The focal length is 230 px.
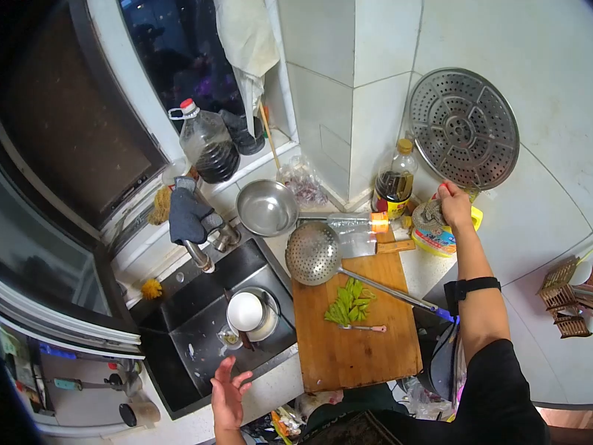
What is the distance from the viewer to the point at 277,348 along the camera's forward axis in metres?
0.769

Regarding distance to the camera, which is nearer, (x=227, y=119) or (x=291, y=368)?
(x=291, y=368)

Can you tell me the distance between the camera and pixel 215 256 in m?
0.729

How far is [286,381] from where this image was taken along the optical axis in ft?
1.609

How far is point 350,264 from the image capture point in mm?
604

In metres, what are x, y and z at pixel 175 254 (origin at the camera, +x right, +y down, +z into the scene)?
(-0.421, 0.104, 0.697)

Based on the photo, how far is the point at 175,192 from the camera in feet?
1.286

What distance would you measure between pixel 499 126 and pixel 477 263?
10.83 inches

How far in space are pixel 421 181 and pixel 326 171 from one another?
290mm

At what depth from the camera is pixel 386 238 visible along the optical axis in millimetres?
627

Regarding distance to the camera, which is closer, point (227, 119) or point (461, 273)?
point (461, 273)

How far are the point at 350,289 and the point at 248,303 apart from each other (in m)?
0.327

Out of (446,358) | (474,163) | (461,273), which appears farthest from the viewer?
(446,358)

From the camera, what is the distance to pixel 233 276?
2.778 ft

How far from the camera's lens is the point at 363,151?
54.1cm

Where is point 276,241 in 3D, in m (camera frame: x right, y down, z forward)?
(-0.063, 0.058, 0.714)

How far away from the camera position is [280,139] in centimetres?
73.6

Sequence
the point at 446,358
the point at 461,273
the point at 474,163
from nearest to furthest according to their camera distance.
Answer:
the point at 461,273 → the point at 474,163 → the point at 446,358

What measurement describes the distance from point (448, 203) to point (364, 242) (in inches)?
12.25

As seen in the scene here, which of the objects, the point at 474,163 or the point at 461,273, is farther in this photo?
the point at 474,163

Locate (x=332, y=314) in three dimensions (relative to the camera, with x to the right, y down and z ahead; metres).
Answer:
(0.087, 0.233, 0.538)

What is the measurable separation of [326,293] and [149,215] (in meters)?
0.572

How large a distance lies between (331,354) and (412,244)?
1.222 ft
